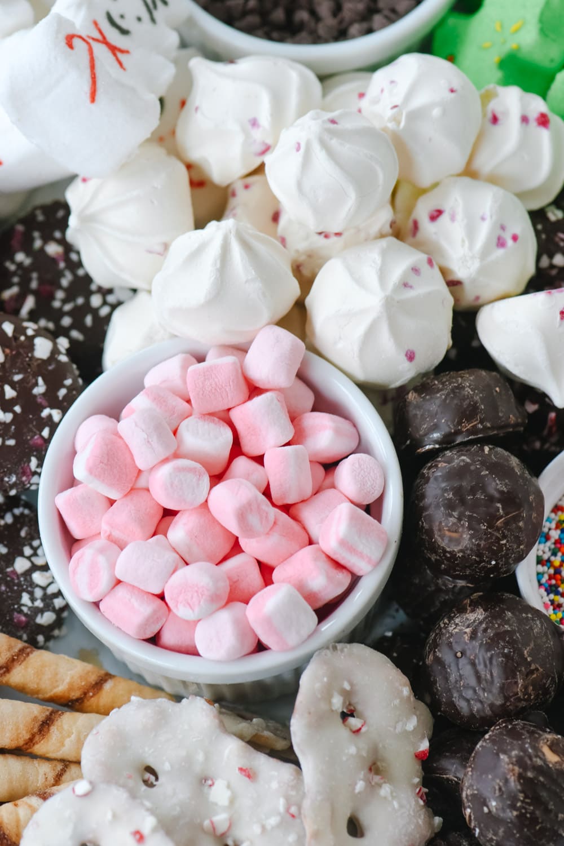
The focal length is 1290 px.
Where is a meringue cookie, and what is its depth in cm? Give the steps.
Location: (380, 312)
Edge pixels: (321, 268), (441, 358)
Apparent size = sqrt((441 - 321)**2 + (358 - 268)**2) = 150 px
True size ~ 3.4 cm
Distance from the camera = focal length * true size / apparent size = 1290 * 3.4 / 150 = 29.2 cm
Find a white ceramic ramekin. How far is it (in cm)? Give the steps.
Location: (259, 663)
Edge pixels: (58, 430), (363, 633)
Apparent size = sqrt((363 - 58)**2 + (633 - 430)**2) = 366 px
True size ~ 8.1 cm
Distance from the camera = focal length * true size / apparent size = 1290 * 8.1 / 366 = 28.5 cm
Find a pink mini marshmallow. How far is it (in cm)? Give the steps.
Location: (353, 539)
Edge pixels: (330, 513), (376, 564)
Apparent size = sqrt((376 - 330)**2 + (564 - 513)**2) = 69 px
True size ~ 1.4 cm
Distance from the camera = focal length * true size / apparent size = 1290 * 1.4 / 69 = 26.2 cm
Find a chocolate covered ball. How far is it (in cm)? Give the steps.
Location: (492, 661)
Edge pixels: (430, 691), (558, 628)
Apparent size = sqrt((558 - 430)**2 + (691 - 628)**2) = 143 px
True size ~ 3.0 cm
Distance from the camera = focal length * true size / apparent size = 1290 * 3.0 / 143 = 27.1 cm
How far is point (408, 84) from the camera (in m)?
0.302
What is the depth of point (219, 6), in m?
0.338
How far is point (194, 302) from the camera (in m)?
0.286
